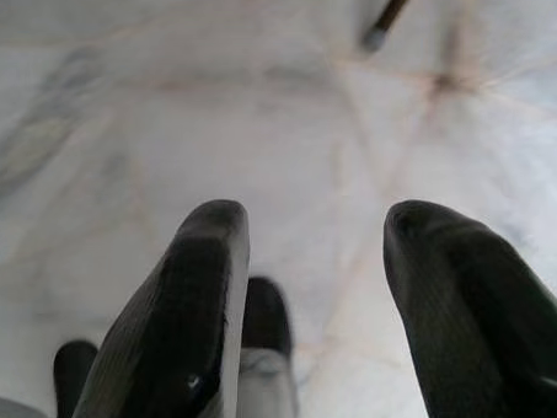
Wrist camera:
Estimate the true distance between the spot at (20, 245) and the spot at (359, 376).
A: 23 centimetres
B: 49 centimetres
B
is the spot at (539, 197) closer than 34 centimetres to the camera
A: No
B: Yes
A
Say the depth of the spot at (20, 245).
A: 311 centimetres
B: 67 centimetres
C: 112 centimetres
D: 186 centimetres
B
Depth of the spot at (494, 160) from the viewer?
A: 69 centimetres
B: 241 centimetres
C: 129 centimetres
A
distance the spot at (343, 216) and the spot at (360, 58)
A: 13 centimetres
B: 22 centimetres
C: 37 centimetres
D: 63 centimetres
B
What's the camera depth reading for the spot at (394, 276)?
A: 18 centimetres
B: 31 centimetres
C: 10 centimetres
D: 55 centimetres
C
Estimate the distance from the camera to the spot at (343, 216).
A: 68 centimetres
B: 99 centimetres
A
